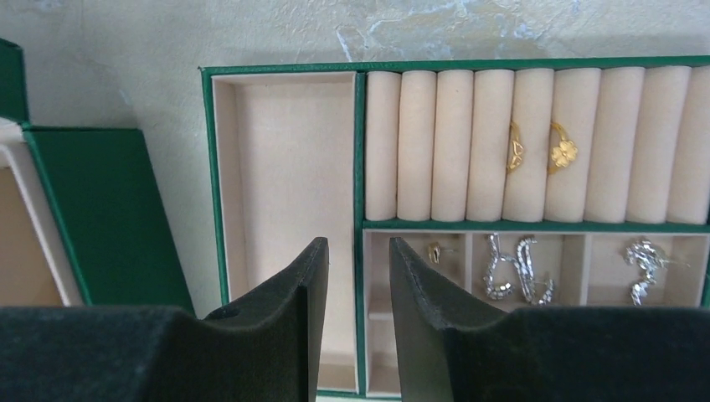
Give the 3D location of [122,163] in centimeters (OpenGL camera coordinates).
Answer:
(-11.0, 2.0, -16.6)

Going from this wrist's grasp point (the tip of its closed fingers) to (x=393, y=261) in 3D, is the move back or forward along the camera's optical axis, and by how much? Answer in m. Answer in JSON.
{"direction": "back", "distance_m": 0.026}

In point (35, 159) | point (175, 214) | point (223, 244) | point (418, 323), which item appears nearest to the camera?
point (418, 323)

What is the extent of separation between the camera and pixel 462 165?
153mm

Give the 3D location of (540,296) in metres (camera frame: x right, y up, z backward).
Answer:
(0.086, -0.043, -0.174)

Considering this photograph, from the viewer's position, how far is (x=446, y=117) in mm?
150

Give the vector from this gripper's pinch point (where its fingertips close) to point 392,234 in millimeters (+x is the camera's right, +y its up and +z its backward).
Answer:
(16, 2, -24)

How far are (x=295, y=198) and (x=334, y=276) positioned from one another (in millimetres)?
44

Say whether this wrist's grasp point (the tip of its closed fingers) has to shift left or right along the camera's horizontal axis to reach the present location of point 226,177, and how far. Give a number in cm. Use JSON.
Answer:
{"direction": "left", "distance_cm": 6.1}

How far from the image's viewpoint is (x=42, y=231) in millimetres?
129

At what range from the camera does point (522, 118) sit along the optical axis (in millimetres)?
147

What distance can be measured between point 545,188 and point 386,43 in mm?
94

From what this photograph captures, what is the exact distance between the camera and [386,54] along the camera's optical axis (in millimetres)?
164

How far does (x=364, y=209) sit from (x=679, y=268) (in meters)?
0.14

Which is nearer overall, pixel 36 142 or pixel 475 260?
pixel 36 142

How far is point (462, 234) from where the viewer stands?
16.3 cm

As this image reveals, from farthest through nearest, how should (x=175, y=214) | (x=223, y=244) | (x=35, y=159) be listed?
1. (x=175, y=214)
2. (x=223, y=244)
3. (x=35, y=159)

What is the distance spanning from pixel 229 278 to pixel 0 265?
0.11 m

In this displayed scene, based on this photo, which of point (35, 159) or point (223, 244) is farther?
point (223, 244)

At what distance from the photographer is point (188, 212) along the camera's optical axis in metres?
0.19

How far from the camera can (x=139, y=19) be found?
0.17 m

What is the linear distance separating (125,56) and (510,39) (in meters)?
0.18

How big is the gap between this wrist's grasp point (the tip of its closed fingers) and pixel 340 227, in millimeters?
31

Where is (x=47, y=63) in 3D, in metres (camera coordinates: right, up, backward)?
(-0.158, 0.073, -0.181)

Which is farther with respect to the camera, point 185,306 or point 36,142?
point 185,306

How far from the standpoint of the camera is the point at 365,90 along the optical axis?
0.496 feet

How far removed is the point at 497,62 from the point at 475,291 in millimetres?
103
